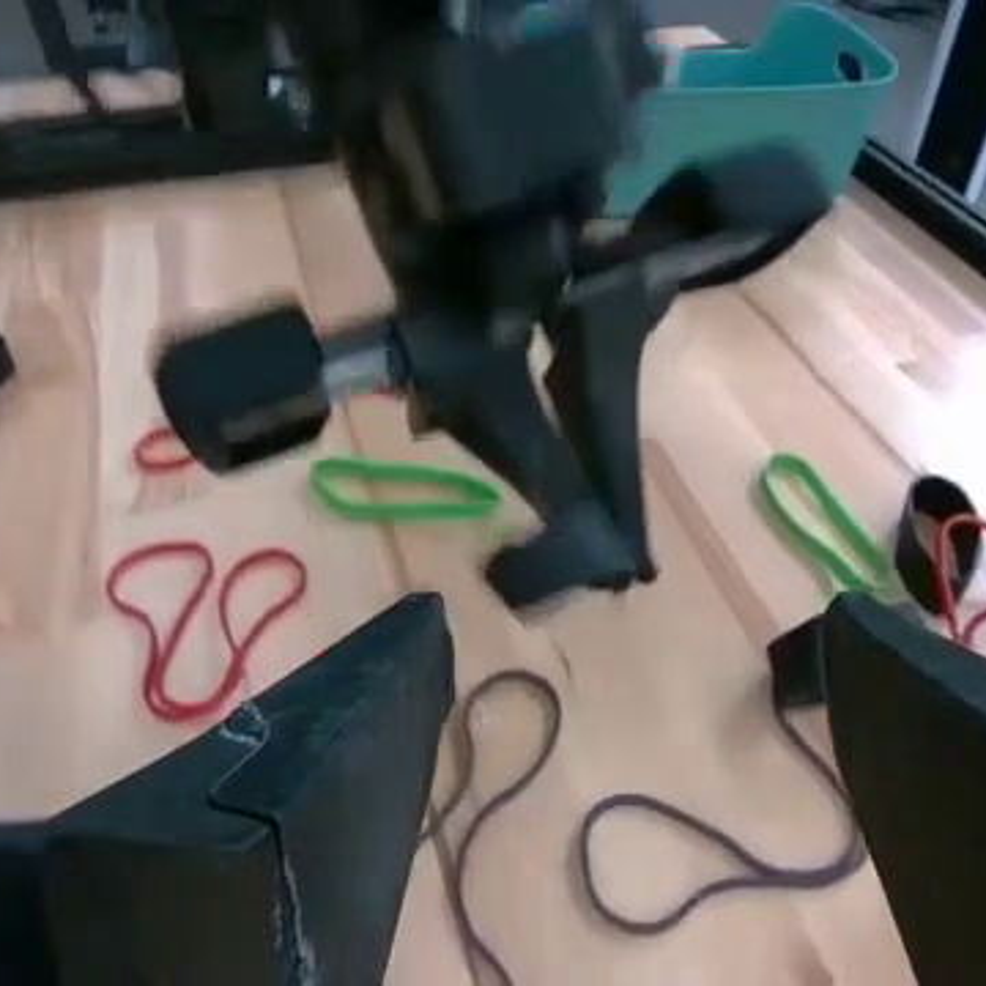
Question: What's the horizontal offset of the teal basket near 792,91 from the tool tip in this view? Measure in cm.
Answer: 10.7 centimeters right.

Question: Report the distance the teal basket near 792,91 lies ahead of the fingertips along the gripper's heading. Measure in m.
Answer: 0.407 meters.

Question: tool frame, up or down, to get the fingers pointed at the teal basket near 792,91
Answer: Up.

